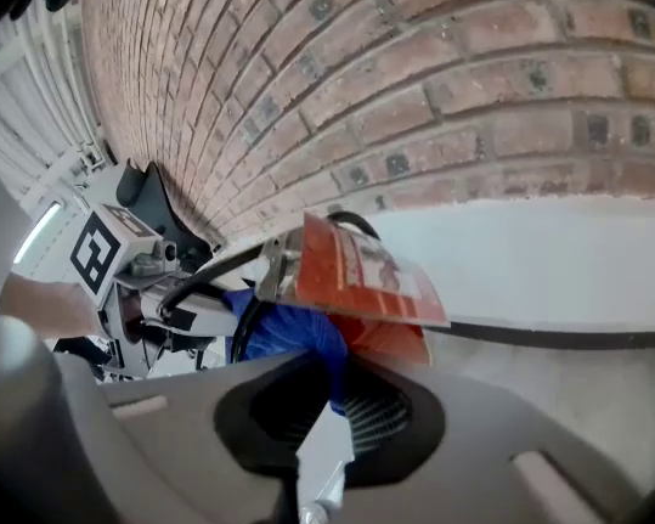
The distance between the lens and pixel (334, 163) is 30.1 centimetres.
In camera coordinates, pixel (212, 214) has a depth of 84.4 centimetres.
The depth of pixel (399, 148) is 22.5 centimetres.
